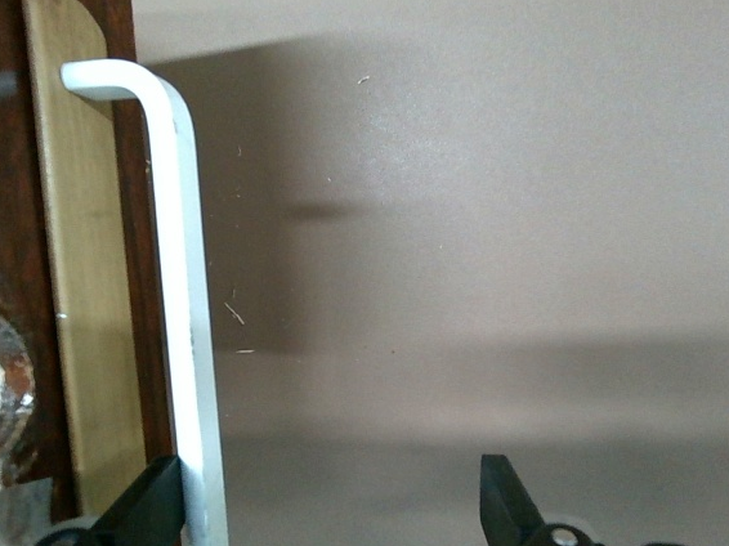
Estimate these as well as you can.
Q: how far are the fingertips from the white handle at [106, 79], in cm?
Estimated at 13.8 centimetres.

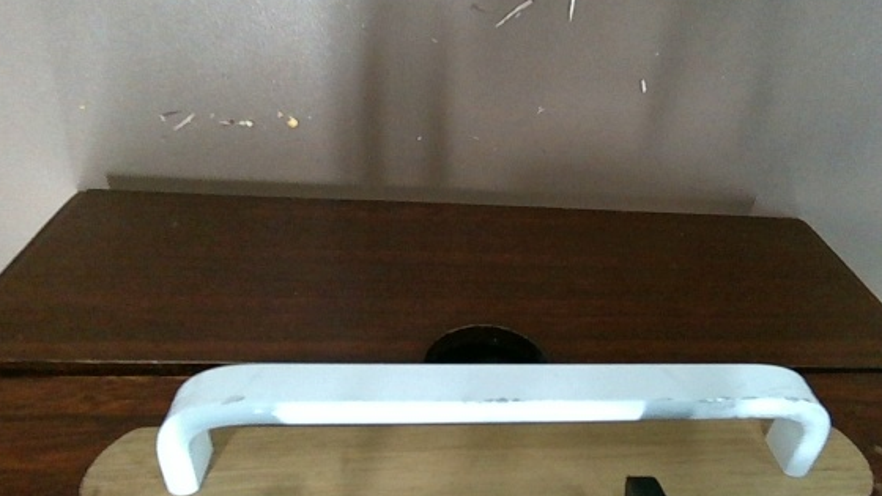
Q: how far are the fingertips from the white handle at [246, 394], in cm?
Estimated at 6.0 centimetres.

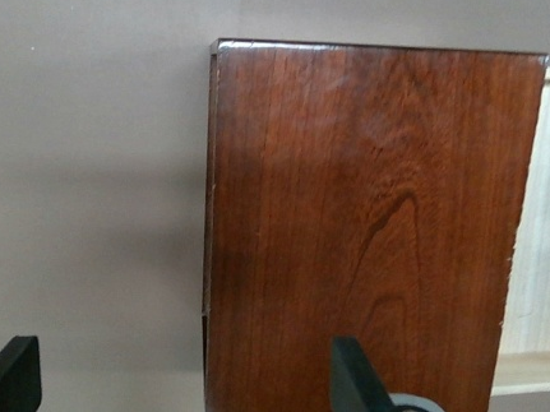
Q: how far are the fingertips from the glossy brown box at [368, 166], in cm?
Estimated at 26.5 centimetres.

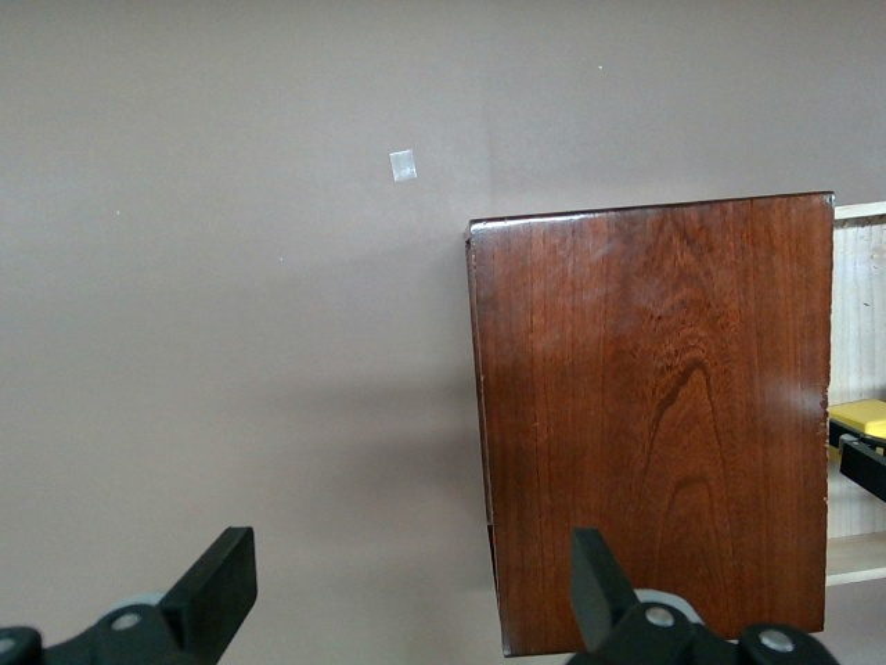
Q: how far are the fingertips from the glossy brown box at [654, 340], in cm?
Estimated at 28.0 centimetres.

